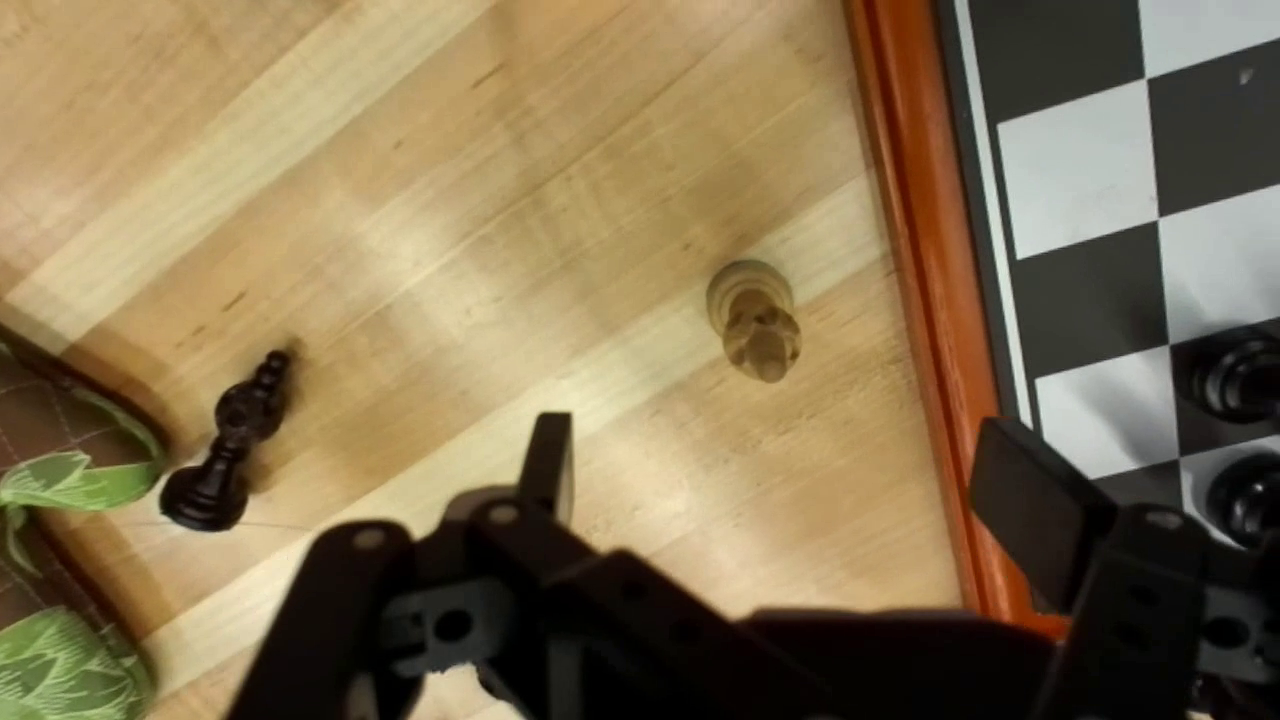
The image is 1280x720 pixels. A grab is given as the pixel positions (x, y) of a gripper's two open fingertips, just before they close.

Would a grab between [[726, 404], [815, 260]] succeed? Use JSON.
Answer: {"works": true}

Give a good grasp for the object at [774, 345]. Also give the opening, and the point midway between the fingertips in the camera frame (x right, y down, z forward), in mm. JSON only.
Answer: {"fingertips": [[697, 388], [809, 254]], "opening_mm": 50, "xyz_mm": [32, -10, 210]}

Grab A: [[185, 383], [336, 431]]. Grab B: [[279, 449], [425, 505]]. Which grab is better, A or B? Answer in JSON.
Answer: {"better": "A", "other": "misses"}

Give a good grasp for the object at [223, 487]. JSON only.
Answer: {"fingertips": [[199, 403], [306, 453]]}

